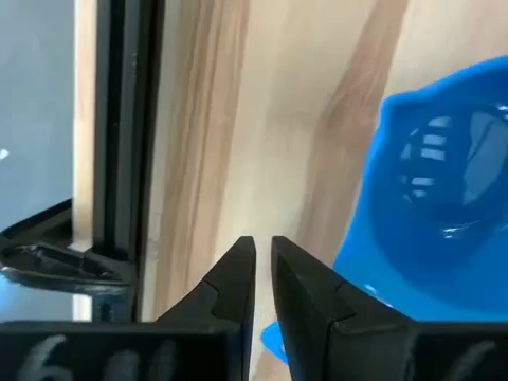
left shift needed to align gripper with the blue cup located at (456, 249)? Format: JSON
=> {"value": false}
